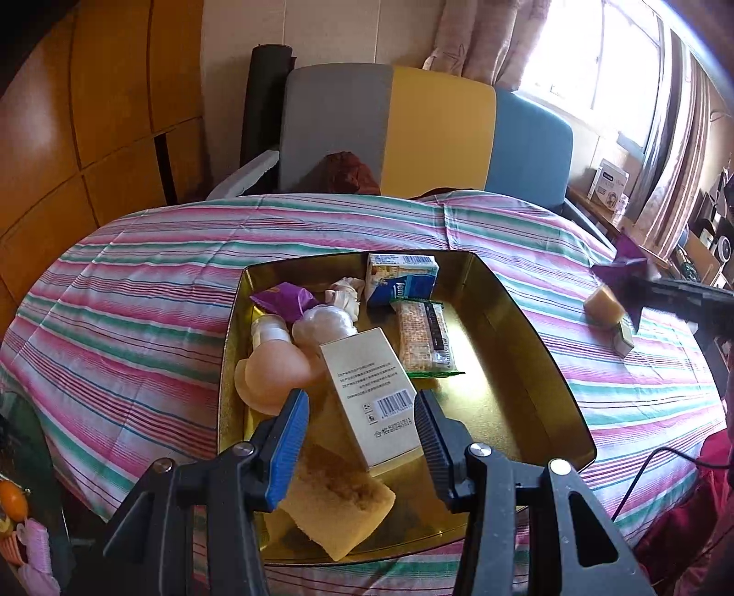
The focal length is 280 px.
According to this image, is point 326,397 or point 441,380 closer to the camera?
point 326,397

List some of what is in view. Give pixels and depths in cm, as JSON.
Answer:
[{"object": "cracker pack", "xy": [424, 337], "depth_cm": 25.2}, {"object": "cream box", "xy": [371, 394], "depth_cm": 18.5}, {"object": "blue-and-white carton", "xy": [401, 277], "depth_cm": 28.9}, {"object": "striped tablecloth", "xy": [128, 298], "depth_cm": 31.2}, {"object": "yellow sponge", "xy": [339, 499], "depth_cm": 15.3}]

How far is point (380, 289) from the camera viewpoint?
29.5 cm

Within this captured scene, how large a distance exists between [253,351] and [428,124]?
94.5 cm

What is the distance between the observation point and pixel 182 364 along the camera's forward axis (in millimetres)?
253

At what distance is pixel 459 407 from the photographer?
9.56 inches

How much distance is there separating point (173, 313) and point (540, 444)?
1.431 ft

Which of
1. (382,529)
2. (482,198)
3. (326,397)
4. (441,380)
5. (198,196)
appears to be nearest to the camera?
(382,529)

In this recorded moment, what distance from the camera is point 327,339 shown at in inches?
9.38

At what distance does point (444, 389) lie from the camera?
0.257 metres

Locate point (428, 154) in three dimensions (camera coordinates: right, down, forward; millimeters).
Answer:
(234, -576, 839)

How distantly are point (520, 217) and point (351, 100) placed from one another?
2.336 ft

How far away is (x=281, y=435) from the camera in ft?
0.273

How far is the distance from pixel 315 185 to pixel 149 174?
67.5 centimetres

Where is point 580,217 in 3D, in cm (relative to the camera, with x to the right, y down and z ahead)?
(83.2, -38.7, 77.6)

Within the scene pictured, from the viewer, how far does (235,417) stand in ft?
0.644

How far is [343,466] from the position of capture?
17.3cm
